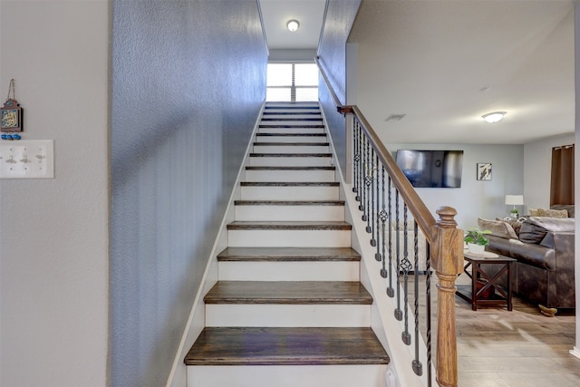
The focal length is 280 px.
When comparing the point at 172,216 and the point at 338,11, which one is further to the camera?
the point at 338,11

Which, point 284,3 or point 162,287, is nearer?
point 162,287

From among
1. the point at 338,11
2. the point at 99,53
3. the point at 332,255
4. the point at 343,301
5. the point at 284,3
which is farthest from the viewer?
the point at 284,3

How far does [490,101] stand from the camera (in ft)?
13.9

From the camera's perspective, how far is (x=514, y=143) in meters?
7.30

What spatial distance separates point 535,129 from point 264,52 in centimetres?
581

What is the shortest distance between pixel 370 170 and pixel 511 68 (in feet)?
8.22

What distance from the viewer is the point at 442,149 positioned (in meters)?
7.32

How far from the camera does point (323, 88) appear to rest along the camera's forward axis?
4.04 metres

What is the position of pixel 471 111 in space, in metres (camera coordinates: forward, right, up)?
(4.75, 3.11, 1.40)

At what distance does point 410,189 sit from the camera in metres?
1.19

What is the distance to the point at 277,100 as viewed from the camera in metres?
6.86

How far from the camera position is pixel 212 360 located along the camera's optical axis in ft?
4.15

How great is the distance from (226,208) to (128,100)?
1.32m

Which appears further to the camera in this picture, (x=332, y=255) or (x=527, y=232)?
(x=527, y=232)

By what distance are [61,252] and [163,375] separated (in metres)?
0.67

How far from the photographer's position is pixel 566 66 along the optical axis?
3.02 m

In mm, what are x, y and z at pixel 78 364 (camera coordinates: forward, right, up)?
(792, -605, -490)

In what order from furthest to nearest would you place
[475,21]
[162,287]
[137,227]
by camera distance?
[475,21]
[162,287]
[137,227]

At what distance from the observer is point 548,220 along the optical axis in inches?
120

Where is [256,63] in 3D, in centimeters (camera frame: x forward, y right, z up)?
(366, -45, 171)

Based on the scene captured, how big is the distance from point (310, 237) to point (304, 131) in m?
2.04

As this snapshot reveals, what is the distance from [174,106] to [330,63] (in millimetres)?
2792
